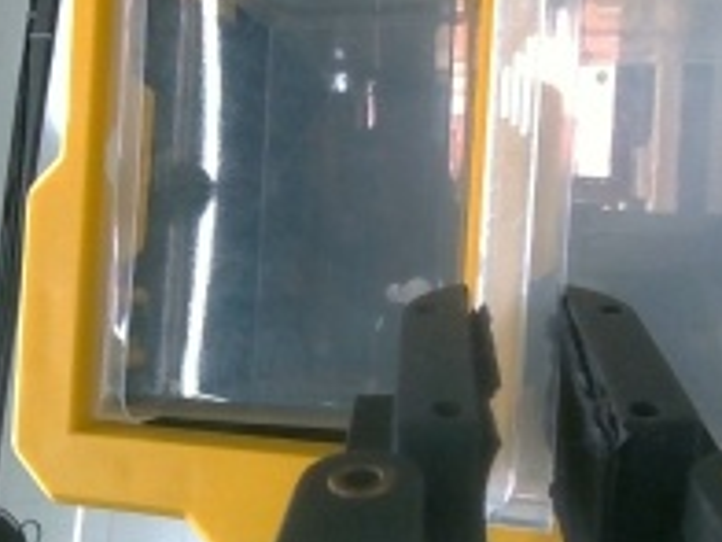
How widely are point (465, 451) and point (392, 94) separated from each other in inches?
4.70

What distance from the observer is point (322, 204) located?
7.14 inches

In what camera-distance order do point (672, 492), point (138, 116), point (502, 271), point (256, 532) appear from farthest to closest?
1. point (138, 116)
2. point (256, 532)
3. point (502, 271)
4. point (672, 492)

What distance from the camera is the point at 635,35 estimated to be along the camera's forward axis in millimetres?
160

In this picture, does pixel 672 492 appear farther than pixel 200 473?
No

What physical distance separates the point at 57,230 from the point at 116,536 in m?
2.404

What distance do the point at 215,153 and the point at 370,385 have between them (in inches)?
2.56

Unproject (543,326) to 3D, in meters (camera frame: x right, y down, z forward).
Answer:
(0.024, 0.007, 0.104)

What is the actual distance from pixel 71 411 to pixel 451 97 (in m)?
0.109

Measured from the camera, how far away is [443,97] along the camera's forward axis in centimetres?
17.7

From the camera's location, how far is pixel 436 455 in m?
0.075

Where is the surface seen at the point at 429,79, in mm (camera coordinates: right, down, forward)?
(15, -42, 178)

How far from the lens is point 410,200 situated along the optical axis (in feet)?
0.577

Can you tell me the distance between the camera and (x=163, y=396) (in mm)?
186

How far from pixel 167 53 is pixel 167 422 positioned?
3.37 inches

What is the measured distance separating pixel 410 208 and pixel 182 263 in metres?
0.055

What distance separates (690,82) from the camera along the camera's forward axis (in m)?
0.158

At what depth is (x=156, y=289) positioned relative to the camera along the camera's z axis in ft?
0.619

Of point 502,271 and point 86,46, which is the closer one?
point 502,271

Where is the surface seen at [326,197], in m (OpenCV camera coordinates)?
(-0.007, -0.016, 0.181)

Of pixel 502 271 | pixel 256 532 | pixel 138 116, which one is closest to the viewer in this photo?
pixel 502 271

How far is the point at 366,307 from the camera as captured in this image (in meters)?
0.175
